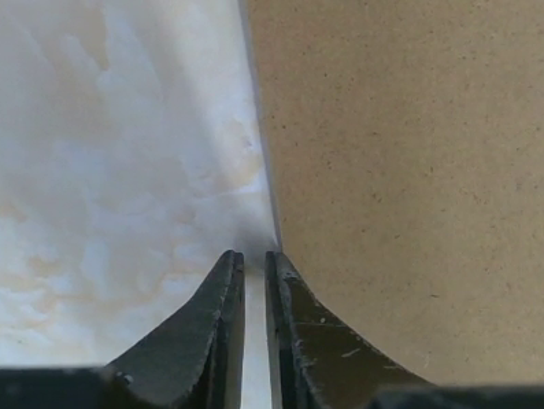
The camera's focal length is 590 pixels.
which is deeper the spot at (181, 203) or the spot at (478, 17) the spot at (181, 203)
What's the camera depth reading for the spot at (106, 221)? 15.5 centimetres
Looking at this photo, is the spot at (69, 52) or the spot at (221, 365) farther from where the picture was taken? the spot at (69, 52)
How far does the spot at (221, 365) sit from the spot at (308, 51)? 7.4 centimetres
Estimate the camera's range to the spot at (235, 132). 13.9 centimetres
